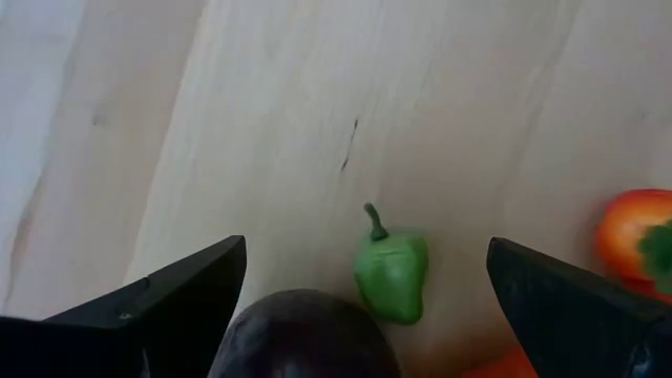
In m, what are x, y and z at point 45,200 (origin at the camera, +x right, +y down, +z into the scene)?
(-0.128, 0.003, 0.147)

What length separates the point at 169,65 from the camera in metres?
0.14

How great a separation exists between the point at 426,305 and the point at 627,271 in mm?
70

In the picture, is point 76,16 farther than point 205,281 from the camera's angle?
Yes

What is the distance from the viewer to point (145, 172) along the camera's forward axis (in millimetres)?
143

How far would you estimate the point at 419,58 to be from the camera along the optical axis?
0.13 m

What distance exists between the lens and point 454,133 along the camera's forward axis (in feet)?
0.43

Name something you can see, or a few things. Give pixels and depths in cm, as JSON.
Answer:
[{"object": "small green pepper", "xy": [391, 275], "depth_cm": 11.6}]

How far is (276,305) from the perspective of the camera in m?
0.11

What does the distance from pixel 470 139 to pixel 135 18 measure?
0.473 ft

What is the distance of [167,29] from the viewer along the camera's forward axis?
0.451 feet

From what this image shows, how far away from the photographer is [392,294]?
4.59 inches

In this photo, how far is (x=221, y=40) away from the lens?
136 millimetres

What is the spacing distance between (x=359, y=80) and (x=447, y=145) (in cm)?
4.3

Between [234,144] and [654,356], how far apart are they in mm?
134

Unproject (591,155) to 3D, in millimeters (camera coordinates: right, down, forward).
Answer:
(97, -14, 129)

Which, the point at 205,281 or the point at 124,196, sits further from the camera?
the point at 124,196

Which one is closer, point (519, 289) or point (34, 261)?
point (519, 289)
